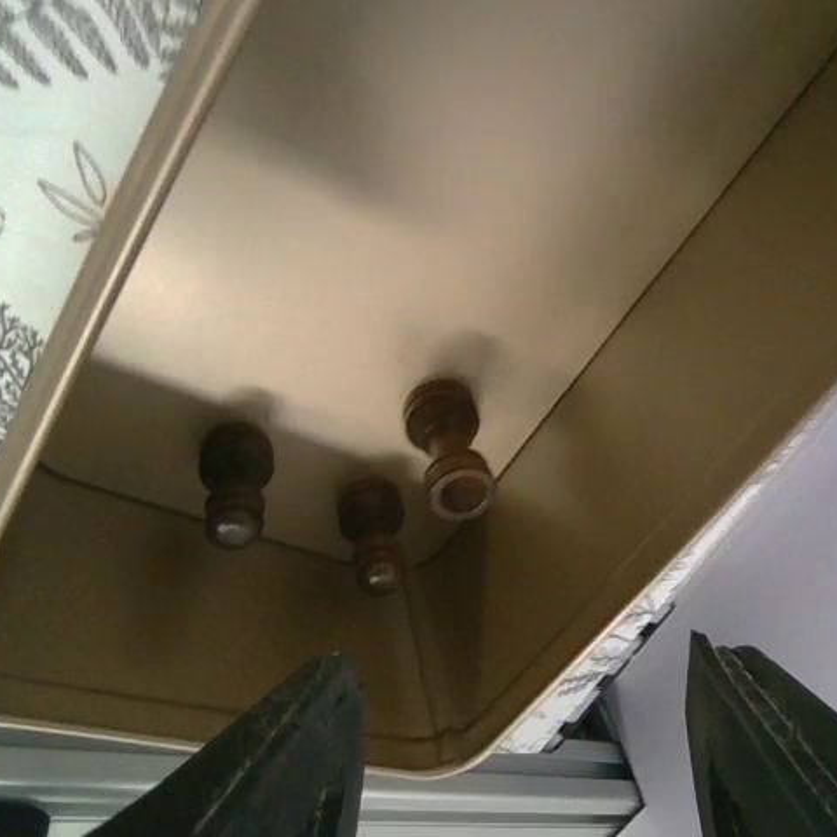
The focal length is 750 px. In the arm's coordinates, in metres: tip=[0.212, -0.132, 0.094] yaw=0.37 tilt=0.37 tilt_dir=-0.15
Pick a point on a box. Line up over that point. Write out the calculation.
Box: pixel (360, 210)
Going straight down, the gripper lands at: (415, 358)
Offset right in the picture ≈ -0.007 m
Offset up in the picture ≈ 0.034 m
Picture right, in the arm's axes = (cos(yaw), sin(yaw)) = (cos(0.37), sin(0.37)) = (0.932, 0.362)
Picture up, in the arm's axes = (-sin(yaw), cos(yaw)) = (-0.362, 0.932)
Move = offset right * picture right + offset up * picture up = -0.007 * (0.932, 0.362) + 0.034 * (-0.362, 0.932) = (-0.019, 0.029) m
Goal = tip + move = (0.212, -0.132) + (-0.019, 0.029) = (0.193, -0.103) m
Length of the move = sqrt((-0.019)^2 + 0.029^2) = 0.035 m
Lined up to begin with (within 0.02 m)? 0.035 >= 0.02, so no
